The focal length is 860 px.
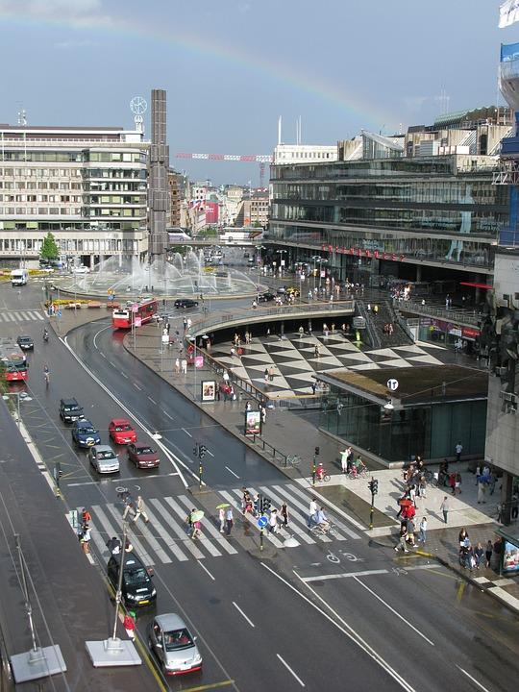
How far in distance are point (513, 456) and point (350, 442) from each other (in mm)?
14378

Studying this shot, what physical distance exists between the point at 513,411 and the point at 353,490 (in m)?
9.63

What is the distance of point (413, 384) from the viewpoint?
2071 inches

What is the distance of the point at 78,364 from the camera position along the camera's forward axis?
7194 cm

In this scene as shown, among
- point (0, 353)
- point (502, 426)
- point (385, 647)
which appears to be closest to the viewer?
point (385, 647)

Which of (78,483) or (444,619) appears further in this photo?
(78,483)

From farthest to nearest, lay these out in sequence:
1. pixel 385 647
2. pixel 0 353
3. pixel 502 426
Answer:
1. pixel 0 353
2. pixel 502 426
3. pixel 385 647

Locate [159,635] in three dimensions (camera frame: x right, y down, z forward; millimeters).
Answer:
(-3146, 9078, 26906)

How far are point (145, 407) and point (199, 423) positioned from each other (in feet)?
16.6

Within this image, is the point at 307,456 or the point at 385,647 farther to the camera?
the point at 307,456

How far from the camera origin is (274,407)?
61.6m

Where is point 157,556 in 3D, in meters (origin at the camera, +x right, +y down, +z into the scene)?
(-4.22, 8.66, 35.44)

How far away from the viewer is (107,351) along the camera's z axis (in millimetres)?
77812

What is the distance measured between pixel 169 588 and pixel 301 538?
25.4 ft

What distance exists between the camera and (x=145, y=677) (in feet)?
82.4

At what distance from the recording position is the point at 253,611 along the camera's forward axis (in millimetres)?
30547

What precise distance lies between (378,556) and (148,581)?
10.6 meters

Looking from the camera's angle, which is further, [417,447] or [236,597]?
[417,447]

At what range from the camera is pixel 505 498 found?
40438 millimetres

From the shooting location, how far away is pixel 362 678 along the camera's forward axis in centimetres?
2645

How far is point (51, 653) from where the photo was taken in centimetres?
2305

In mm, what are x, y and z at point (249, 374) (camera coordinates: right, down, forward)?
(-916, 2575, 78000)

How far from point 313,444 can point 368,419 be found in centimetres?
411
